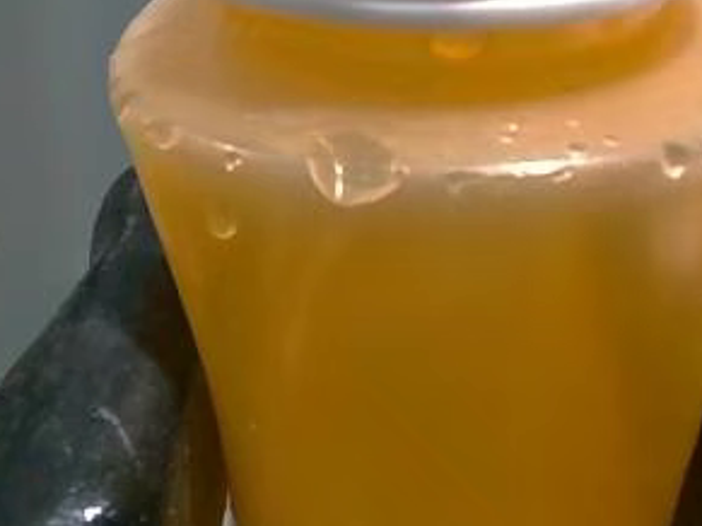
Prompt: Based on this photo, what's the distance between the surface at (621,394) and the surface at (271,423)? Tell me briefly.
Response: The straight-line distance between the surface at (621,394) and the surface at (271,423) is 0.9 inches.

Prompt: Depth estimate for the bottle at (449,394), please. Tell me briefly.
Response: Relative to the camera, the bottle at (449,394) sits at a depth of 2.4 inches.

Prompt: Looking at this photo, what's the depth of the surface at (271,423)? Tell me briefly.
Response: From the viewpoint of this photo, the surface at (271,423) is 2.6 inches away.

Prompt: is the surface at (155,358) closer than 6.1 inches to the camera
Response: yes

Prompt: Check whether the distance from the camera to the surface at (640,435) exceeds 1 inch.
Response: yes

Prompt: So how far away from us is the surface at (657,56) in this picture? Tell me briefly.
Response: Relative to the camera, the surface at (657,56) sits at a depth of 2.4 inches.

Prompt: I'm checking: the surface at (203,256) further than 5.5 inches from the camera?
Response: no

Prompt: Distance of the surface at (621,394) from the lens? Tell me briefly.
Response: The surface at (621,394) has a depth from the camera of 2.5 inches.

